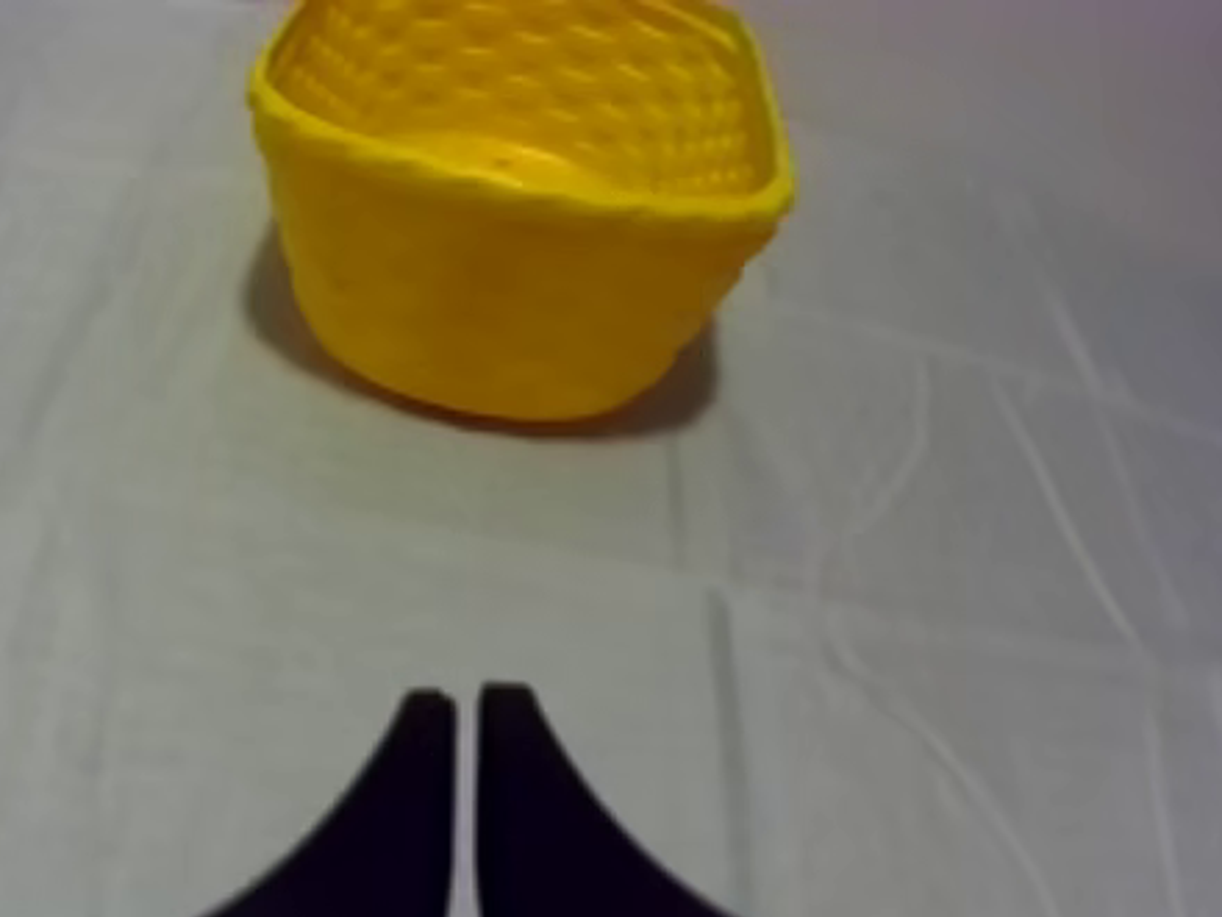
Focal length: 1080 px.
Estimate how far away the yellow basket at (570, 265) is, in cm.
33.8
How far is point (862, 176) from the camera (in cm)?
58.3
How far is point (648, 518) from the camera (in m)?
0.365
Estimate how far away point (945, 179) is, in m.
0.619
